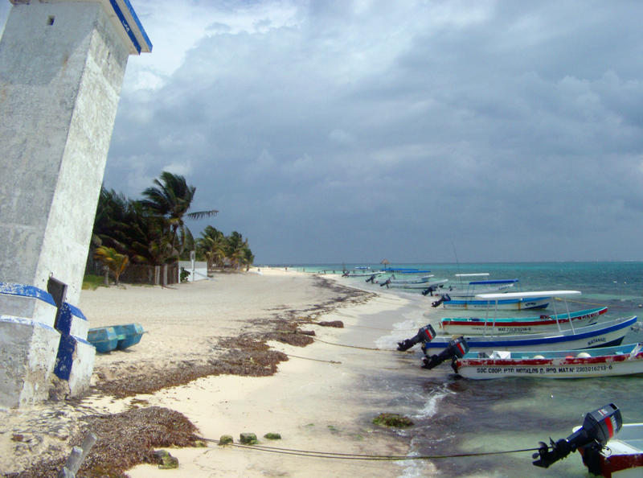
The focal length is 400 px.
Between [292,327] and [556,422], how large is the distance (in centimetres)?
1074

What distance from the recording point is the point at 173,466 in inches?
195

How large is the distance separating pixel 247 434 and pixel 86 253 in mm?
3914

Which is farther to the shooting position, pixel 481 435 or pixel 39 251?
pixel 481 435

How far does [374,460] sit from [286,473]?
5.10ft

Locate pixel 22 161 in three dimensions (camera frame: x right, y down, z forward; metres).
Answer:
(-4.42, -1.15, 5.96)

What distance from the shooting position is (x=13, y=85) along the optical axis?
6219 millimetres

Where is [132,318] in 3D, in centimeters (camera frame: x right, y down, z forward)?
(-762, 319, 1625)

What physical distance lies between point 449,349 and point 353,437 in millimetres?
6038

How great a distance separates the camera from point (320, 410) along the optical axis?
27.5 ft

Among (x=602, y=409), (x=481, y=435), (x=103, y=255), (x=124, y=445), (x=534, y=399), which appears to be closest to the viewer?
(x=124, y=445)

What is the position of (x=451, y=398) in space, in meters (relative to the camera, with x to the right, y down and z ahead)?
(3.26, 4.00, 10.12)

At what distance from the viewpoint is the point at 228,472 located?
519 centimetres

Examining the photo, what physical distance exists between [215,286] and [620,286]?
5675 cm

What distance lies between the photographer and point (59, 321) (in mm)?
6148

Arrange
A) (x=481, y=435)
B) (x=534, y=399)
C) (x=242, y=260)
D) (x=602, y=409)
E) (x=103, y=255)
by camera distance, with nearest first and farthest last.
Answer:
(x=602, y=409) < (x=481, y=435) < (x=534, y=399) < (x=103, y=255) < (x=242, y=260)

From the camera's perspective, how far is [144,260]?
3266cm

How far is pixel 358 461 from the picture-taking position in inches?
244

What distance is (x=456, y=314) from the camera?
103ft

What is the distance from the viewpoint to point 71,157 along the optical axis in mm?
6145

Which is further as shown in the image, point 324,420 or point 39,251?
point 324,420

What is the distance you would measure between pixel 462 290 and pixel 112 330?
1673 inches

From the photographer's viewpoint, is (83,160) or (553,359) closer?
(83,160)
